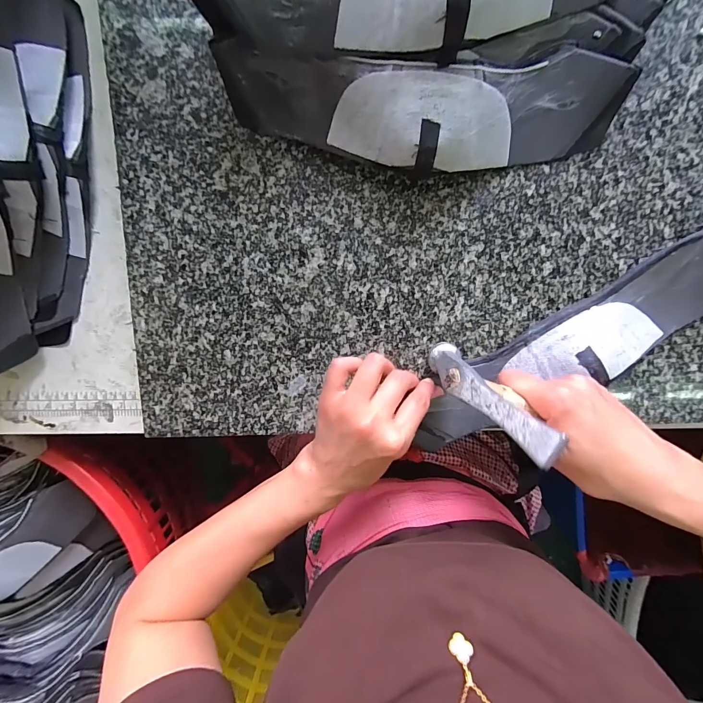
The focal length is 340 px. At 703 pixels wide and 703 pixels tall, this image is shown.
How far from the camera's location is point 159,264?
0.319m

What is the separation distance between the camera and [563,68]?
0.269m

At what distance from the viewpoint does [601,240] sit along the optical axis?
30.9 centimetres

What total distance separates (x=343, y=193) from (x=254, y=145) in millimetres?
88

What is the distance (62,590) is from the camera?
0.498 meters

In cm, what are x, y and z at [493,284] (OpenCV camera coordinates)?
(13.0, -6.2, 31.6)

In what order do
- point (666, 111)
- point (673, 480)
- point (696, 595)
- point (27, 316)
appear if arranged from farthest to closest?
point (696, 595) > point (27, 316) > point (666, 111) > point (673, 480)

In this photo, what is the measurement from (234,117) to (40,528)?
539 mm

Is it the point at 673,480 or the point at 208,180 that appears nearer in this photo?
the point at 673,480

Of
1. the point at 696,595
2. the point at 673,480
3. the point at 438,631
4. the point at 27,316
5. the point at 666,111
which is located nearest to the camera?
the point at 438,631

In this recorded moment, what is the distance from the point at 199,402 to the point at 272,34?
0.985ft

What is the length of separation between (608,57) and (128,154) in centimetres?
39.7

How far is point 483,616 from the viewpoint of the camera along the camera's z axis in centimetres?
21.6

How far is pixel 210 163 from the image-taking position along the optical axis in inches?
12.10

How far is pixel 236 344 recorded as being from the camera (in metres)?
0.327

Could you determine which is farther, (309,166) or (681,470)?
(309,166)

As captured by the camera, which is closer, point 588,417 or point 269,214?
point 588,417

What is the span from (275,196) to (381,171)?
9.7cm

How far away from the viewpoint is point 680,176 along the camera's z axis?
0.301 m

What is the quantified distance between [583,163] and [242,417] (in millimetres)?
385

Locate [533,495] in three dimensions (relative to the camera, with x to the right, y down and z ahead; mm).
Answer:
(235, 187, 446)

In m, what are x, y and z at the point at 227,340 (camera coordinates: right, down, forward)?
(-0.117, -0.011, 0.327)

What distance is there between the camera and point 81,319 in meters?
0.343
